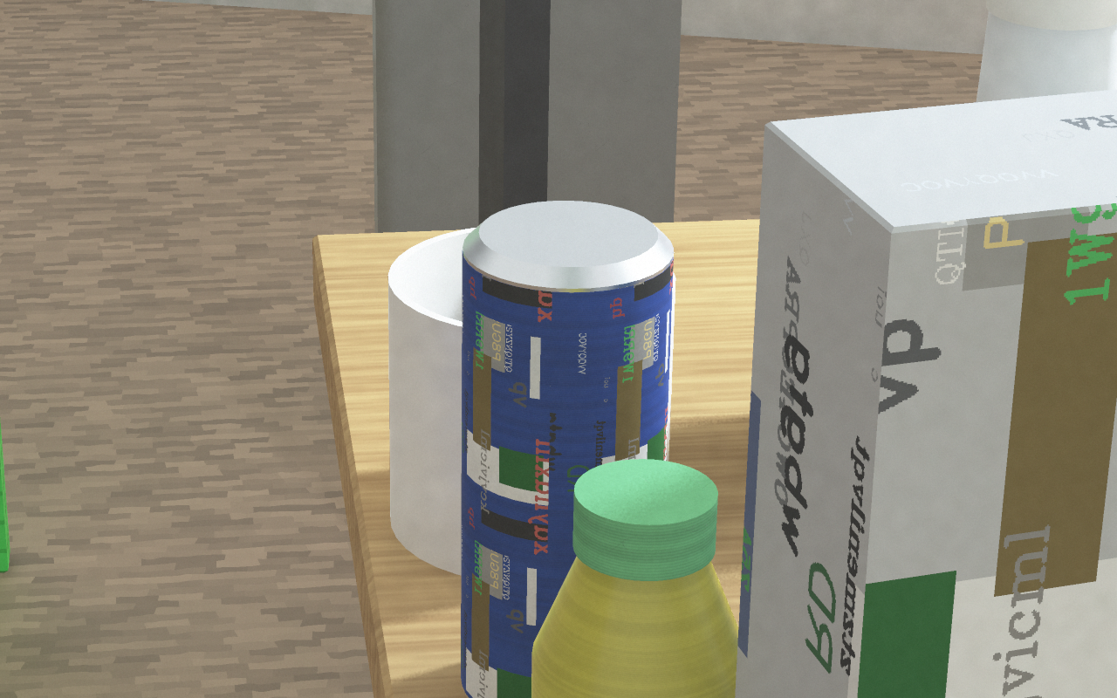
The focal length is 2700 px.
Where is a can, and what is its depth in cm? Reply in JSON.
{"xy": [549, 406], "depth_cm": 66.6}
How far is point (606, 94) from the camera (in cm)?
245.9
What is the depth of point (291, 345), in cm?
278.4
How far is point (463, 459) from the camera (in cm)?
69.4
